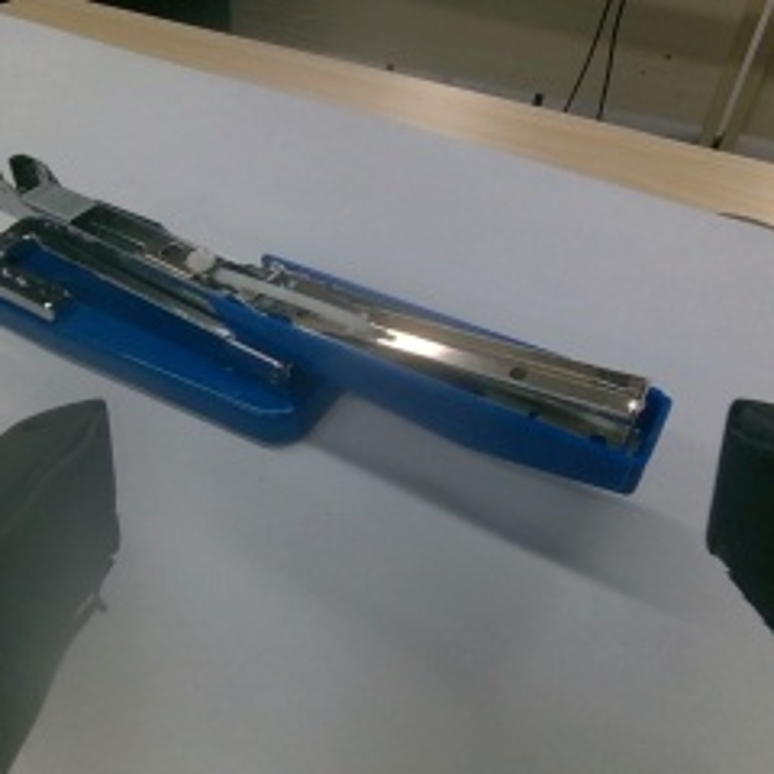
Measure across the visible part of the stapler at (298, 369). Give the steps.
Physical size ≈ 4.1 cm
Edges: (279, 423), (332, 278)
Size in pixels = √((332 − 279)² + (423 − 278)²) = 154 px
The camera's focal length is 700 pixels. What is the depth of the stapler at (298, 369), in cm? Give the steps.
Depth = focal length × physical size ÷ size in pixels = 700 × 4.1 ÷ 154 = 18.6 cm
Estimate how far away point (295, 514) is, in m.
0.17
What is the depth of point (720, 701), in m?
0.14
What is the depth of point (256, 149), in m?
0.31
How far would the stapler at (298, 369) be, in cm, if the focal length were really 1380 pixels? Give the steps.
Depth = focal length × physical size ÷ size in pixels = 1380 × 4.1 ÷ 154 = 36.7 cm
